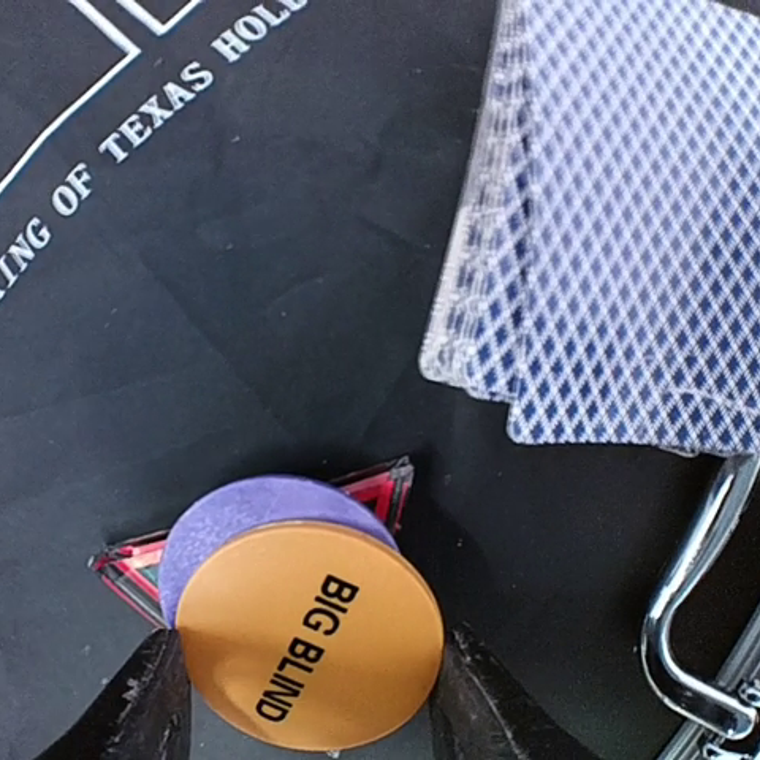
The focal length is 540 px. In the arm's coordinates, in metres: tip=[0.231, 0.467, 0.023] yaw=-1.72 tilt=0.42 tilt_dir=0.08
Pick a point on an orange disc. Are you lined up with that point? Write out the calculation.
Orange disc: at (309, 626)
Where the gripper would land: (310, 653)
Offset right in the image ≈ 0.002 m
Offset up in the image ≈ 0.012 m
Image right, in the arm's axes = (cos(yaw), sin(yaw)) = (cos(-1.72), sin(-1.72)) = (-0.149, -0.989)
Image up, in the arm's axes = (-sin(yaw), cos(yaw)) = (0.989, -0.149)
Move = offset right * image right + offset up * image up = 0.002 * (-0.149, -0.989) + 0.012 * (0.989, -0.149) = (0.012, -0.004) m
Goal = tip + move = (0.231, 0.467) + (0.012, -0.004) = (0.243, 0.463) m
Length of the move = sqrt(0.012^2 + (-0.004)^2) = 0.013 m
Lined up (within 0.02 m)? 0.013 < 0.02, so yes
